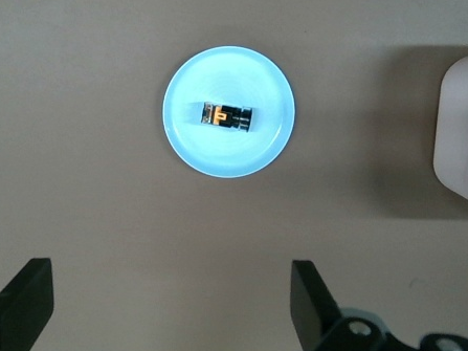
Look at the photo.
Operator: What does the plate measure across (centimeters)? Number only.
Robot: 18.5
Operator: Along the viewing direction, how far away is the plate (centimeters)? Number only.
Robot: 58.0
